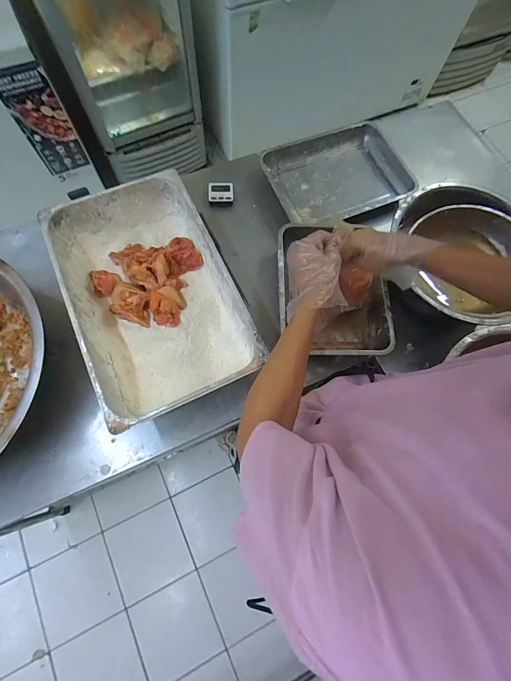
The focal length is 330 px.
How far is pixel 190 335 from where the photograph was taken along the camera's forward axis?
2.551 ft

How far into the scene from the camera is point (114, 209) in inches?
31.82

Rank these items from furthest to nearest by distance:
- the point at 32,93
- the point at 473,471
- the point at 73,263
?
1. the point at 32,93
2. the point at 73,263
3. the point at 473,471

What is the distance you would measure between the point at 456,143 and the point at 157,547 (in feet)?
6.58

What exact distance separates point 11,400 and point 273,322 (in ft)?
2.08

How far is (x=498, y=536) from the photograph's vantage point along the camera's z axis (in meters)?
0.15

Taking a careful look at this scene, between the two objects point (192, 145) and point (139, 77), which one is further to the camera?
point (192, 145)

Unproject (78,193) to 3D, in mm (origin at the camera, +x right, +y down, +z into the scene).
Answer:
(-992, -821, 1835)

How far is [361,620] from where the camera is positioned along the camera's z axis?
148mm

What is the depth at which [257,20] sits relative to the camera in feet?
4.61

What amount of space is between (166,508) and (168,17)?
234.2cm

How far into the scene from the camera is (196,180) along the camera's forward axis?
0.98 m

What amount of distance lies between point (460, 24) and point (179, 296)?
2.18 meters

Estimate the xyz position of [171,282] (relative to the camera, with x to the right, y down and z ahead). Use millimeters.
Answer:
(-207, -143, 803)

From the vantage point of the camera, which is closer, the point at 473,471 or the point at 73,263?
the point at 473,471

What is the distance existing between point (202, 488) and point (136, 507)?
1.016ft

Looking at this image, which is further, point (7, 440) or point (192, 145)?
point (192, 145)

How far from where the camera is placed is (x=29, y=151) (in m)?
1.53

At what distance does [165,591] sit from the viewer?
56.31 inches

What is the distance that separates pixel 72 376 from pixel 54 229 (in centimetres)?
34.7

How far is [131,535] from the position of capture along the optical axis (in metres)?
1.49

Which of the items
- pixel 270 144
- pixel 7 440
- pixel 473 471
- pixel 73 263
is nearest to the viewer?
pixel 473 471

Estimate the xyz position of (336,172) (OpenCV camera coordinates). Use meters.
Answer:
(0.242, -0.505, 0.983)
